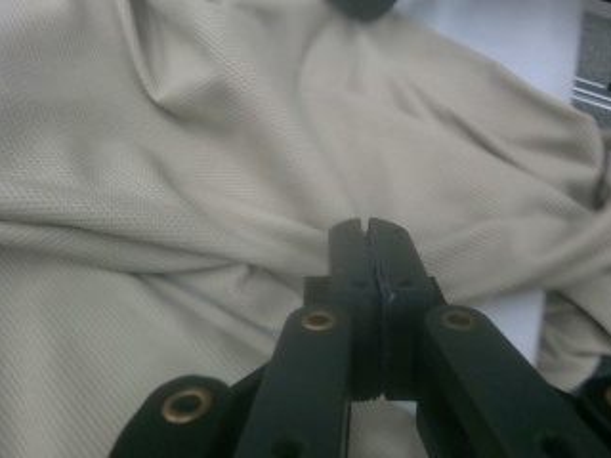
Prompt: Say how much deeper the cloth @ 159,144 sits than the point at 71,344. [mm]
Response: 20 mm.

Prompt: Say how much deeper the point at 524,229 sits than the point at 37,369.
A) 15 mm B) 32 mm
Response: B

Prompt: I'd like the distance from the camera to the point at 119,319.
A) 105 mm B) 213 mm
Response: A

